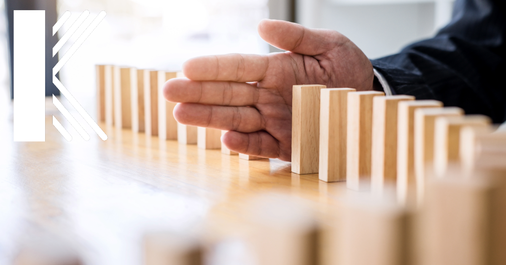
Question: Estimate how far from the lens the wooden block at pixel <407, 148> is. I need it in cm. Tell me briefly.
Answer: Approximately 49.6 centimeters.

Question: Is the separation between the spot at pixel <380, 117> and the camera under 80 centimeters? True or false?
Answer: True.

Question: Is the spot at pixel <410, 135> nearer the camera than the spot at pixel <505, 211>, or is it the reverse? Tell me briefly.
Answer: Going with the spot at pixel <505, 211>.

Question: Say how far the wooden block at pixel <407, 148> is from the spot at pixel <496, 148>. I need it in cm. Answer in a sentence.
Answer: That's roughly 8.4 centimeters.

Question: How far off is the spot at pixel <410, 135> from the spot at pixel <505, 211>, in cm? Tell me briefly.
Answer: Around 12.4 centimeters.

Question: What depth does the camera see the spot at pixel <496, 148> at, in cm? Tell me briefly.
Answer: Maybe 42.0 centimeters.

